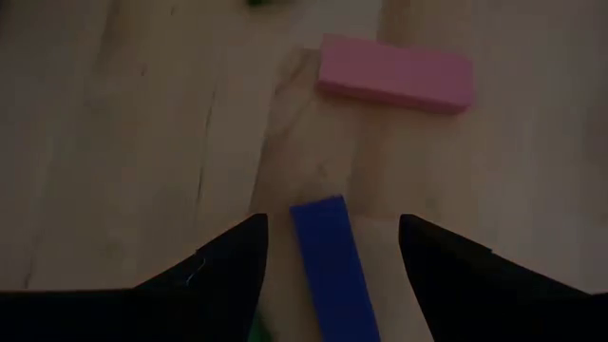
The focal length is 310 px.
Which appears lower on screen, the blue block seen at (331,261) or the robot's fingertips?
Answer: the blue block seen at (331,261)
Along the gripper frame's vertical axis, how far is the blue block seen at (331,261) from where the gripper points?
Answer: down: 0.028 m
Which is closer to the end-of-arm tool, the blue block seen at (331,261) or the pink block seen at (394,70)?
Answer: the blue block
